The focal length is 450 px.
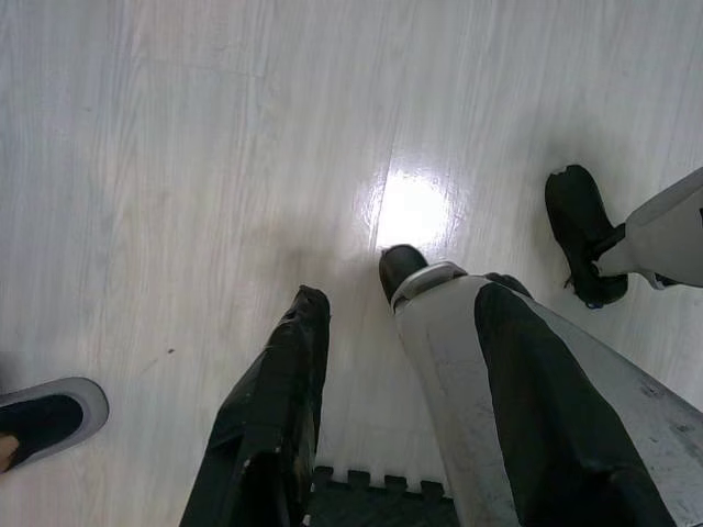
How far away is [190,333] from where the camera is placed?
60.7 cm

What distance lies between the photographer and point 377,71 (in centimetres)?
59.1

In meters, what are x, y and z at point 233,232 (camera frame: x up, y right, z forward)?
(0.041, -0.161, 0.600)

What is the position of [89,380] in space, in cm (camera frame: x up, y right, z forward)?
(-16.0, -36.1, 61.3)

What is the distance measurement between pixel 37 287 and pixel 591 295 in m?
0.74

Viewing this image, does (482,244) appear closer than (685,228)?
No

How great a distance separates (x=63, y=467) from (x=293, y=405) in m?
0.73

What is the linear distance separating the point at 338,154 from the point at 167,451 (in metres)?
0.47

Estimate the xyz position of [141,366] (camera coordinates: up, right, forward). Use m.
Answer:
(-0.140, -0.290, 0.611)

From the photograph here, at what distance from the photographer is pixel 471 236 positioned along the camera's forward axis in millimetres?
609

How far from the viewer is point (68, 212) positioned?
61.4 centimetres

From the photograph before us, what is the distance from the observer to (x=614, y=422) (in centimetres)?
6.5

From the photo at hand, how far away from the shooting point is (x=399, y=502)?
2.017ft

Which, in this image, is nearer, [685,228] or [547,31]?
[685,228]

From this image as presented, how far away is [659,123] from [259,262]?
560mm

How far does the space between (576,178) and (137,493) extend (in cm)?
72.3

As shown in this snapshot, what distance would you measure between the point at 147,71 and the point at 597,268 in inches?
24.63

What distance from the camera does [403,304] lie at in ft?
1.06

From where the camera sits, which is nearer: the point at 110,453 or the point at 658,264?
the point at 658,264

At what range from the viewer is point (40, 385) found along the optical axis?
1.997ft

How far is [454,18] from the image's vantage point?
585mm
